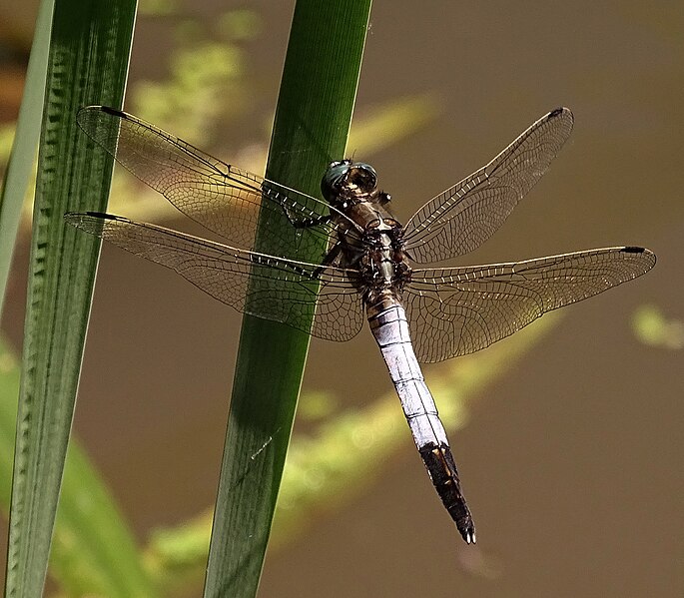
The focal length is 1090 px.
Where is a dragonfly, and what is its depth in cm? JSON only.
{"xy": [360, 258], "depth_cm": 13.1}
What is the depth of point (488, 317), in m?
0.133
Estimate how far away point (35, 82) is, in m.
0.100
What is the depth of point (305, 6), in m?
0.096
